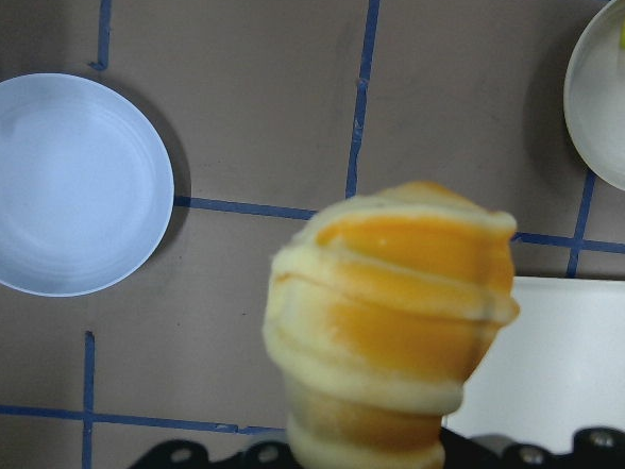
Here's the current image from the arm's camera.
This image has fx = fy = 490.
1. Estimate the distance that separates pixel <199, 154> and pixel <519, 418>. [mm] Roughly is fine.
~439mm
2. Estimate the distance that separates pixel <423, 207> and pixel <448, 50>. [mm] Roughly is fine.
~403mm
3. Estimate the distance that separates pixel <121, 448> and pixel <514, 424>. [mm] Roughly is fine.
~427mm
4. what depth is pixel <514, 424> at
[mm] Roughly is fine.
~535mm
5. Find the distance between pixel <448, 50> and the camera. [mm] Roughly is fine.
~460mm
6. Distance from camera: which is greater, pixel <121, 448> or pixel <503, 313>?
pixel <121, 448>
